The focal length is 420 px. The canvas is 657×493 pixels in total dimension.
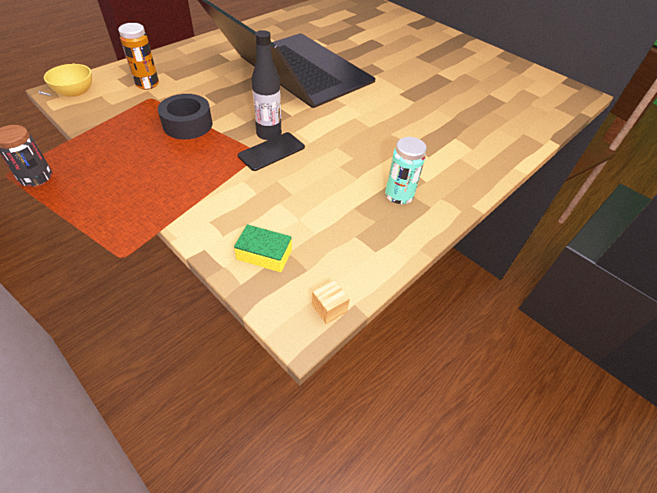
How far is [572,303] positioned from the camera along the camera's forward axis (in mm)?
1582

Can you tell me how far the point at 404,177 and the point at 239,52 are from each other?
0.701 meters

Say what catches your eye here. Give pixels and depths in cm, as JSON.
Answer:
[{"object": "block", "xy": [330, 301], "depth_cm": 66.1}, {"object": "laptop", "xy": [303, 57], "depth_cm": 123.0}, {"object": "jar", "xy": [139, 55], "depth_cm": 102.2}, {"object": "bowl", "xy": [69, 77], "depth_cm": 107.8}]

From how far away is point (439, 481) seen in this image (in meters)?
1.359

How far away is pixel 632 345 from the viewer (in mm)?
1493

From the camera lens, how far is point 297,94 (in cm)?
108.9

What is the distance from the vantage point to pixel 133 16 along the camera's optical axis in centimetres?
212.6

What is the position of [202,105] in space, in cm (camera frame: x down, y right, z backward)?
(-32.8, -29.4, -97.8)

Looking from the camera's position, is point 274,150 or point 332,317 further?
point 274,150

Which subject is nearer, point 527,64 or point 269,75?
point 269,75

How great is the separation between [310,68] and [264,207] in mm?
550

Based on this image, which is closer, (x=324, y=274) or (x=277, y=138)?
(x=324, y=274)

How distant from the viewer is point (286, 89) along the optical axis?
3.705ft

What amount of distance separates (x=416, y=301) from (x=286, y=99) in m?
1.053

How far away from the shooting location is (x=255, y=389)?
1518 millimetres

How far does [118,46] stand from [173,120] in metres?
1.701

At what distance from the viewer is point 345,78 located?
3.823 ft

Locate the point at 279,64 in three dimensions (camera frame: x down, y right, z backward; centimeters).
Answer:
(-42.0, -11.3, -97.0)
